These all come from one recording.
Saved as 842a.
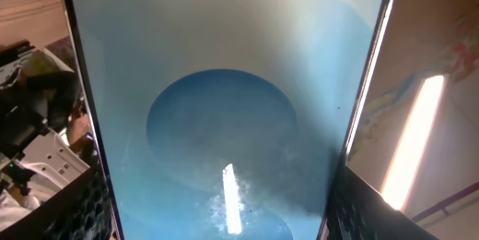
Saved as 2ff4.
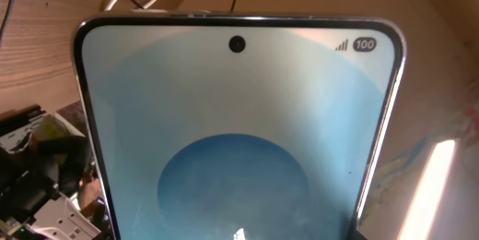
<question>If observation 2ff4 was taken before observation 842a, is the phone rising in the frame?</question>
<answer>Yes</answer>
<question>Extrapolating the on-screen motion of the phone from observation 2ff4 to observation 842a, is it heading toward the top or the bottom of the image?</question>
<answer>The top</answer>
